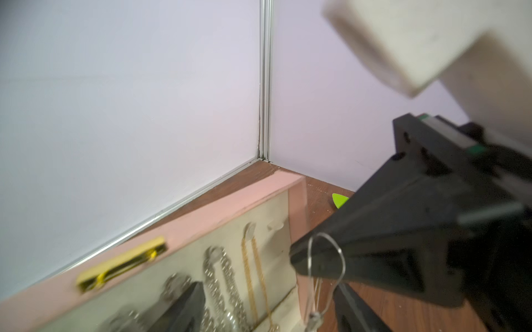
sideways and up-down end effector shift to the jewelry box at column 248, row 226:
Left: 1.3cm / up: 0.1cm
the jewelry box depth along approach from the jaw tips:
4.0cm
